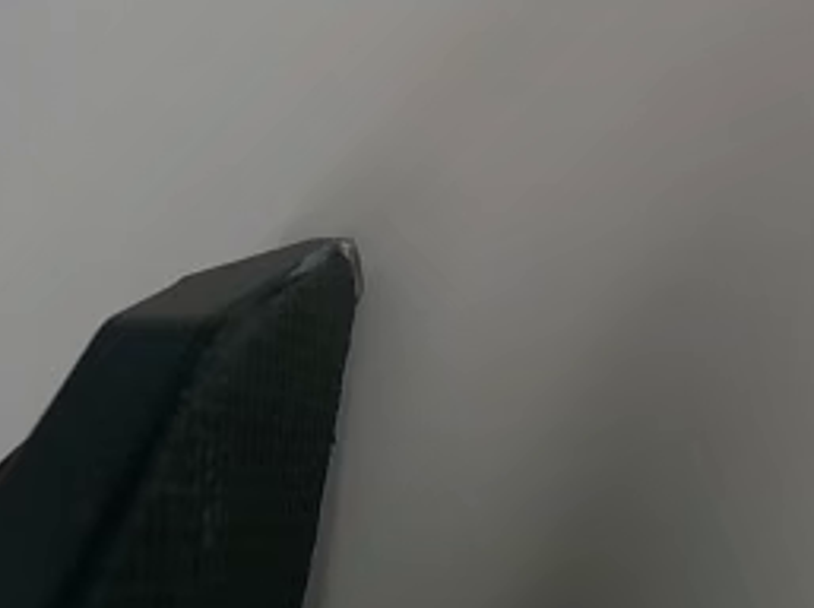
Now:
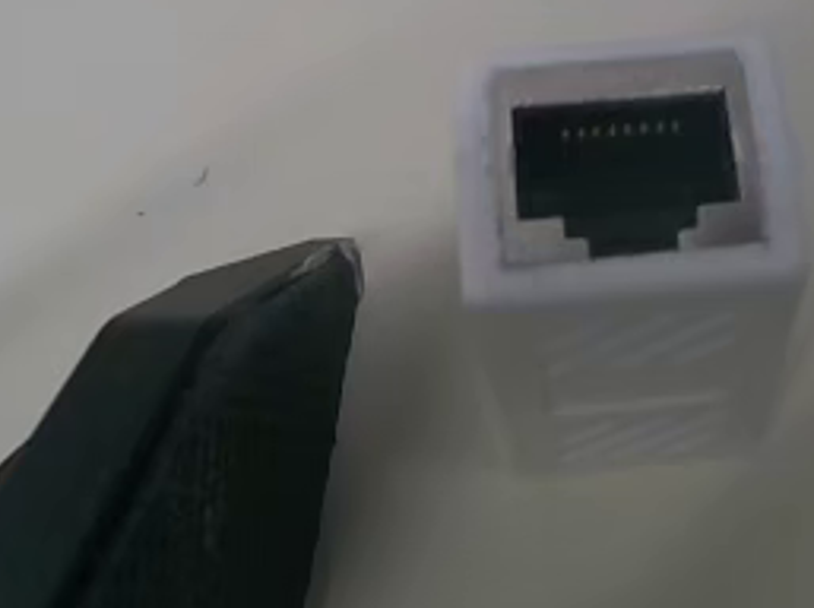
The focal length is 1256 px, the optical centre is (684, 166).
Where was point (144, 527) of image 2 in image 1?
on the gripper
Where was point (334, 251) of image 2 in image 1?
on the gripper
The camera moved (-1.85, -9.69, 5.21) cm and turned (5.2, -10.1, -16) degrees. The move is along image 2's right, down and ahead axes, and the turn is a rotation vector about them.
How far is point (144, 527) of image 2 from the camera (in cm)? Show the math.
Same point in image 1: it moves with the camera, so can't triangulate
Depth ≈ 6.3 cm
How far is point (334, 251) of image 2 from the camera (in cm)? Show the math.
Same point in image 1: it moves with the camera, so can't triangulate
Depth ≈ 9.7 cm
